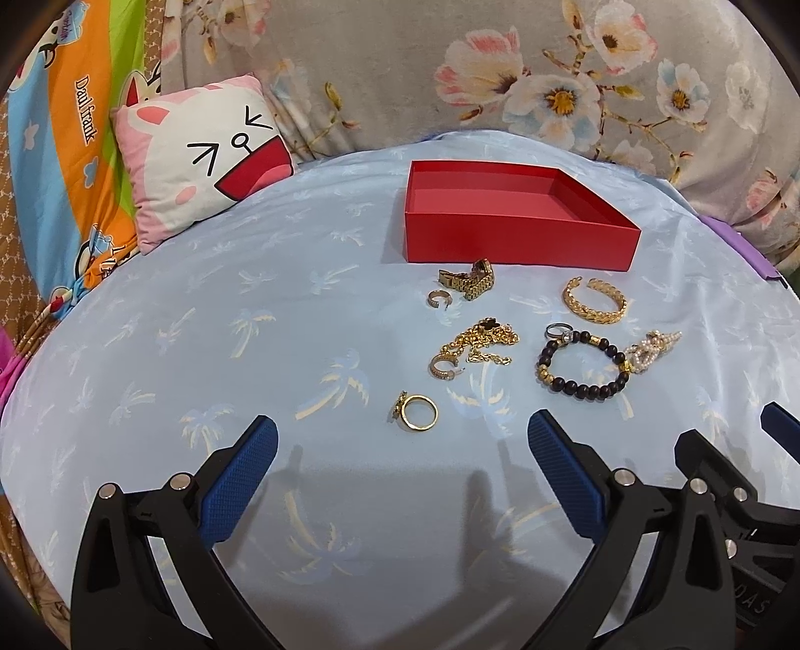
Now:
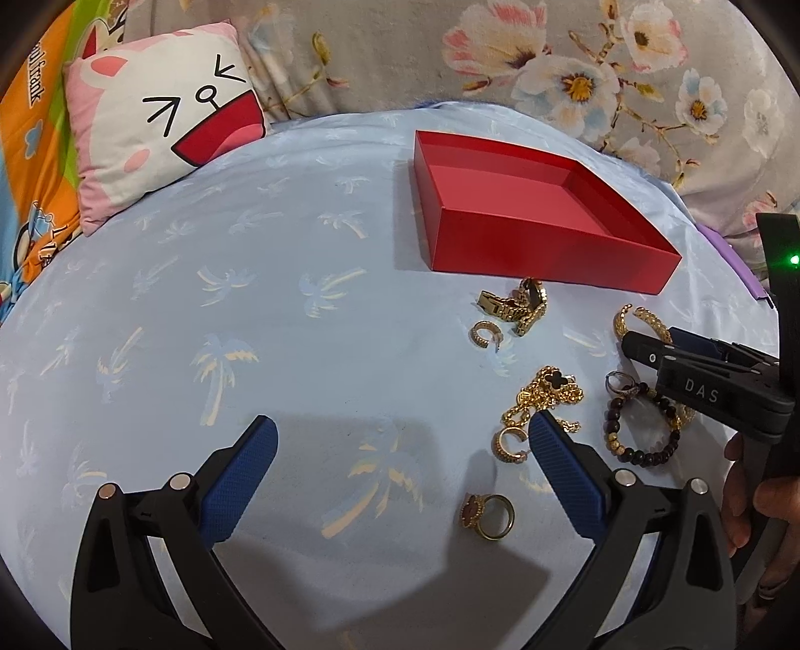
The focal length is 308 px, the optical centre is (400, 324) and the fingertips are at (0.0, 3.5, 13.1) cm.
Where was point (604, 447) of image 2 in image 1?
[534, 376]
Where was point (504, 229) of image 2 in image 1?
[464, 224]
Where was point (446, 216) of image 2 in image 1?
[411, 219]
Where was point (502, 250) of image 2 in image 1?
[465, 241]
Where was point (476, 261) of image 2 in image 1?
[444, 252]
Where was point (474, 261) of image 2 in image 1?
[442, 252]
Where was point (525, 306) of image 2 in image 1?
[473, 278]
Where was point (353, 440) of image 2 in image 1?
[328, 363]
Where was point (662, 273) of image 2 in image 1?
[626, 250]
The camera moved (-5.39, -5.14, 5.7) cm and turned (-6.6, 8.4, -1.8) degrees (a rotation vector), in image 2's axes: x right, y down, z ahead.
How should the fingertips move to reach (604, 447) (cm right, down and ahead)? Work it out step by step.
Match in image 1: (534, 376)
Lens distortion: too large to triangulate
Depth: about 12.9 cm
Right of the camera: about 11.0 cm
Down from the camera: about 6.6 cm
From the fingertips = (right, down, depth) - fingertips = (11.0, 6.6, 12.9) - (0.0, 3.5, 13.1) = (11.0, 3.1, -0.2) cm
Between the fingers? no
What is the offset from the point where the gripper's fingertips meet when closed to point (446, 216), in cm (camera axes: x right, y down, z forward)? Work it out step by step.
Match in image 1: (411, 219)
Lens distortion: small
Without the rotation = (411, 219) rotated by (6.6, -8.4, 1.8) degrees = (369, 177)
Parallax in x = 369 - 446 = -77 px
Pixels from centre = 369 - 400 = -31 px
Depth = (focal length * move right - pixels from centre * move ahead) / parallax = (308 * (-5.39) - (-31) * 5.7) / (-77) = (-1660.12 - (-176.7)) / (-77) = -1483.42 / (-77) = 19.3 cm
Right of the camera: about 3.0 cm
Down from the camera: about -7.1 cm
From the fingertips = (right, down, depth) - fingertips = (3.0, -7.1, 19.3) - (0.0, 3.5, 13.1) = (3.0, -10.6, 6.2) cm
Between the fingers? no
